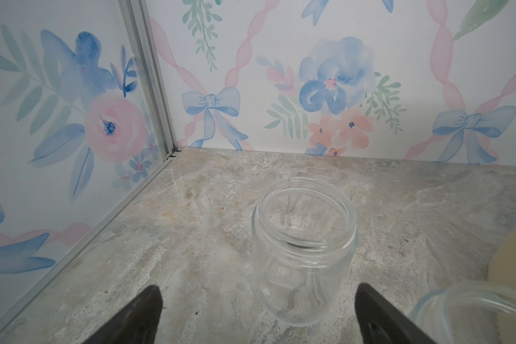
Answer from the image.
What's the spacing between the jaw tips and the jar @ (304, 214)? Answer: 0.211 m.
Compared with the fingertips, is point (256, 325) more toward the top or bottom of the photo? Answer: Bottom.
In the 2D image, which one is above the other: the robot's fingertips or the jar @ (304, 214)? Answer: The jar @ (304, 214).
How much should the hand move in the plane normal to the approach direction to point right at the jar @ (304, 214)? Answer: Right by 0.069 m, down by 0.087 m.
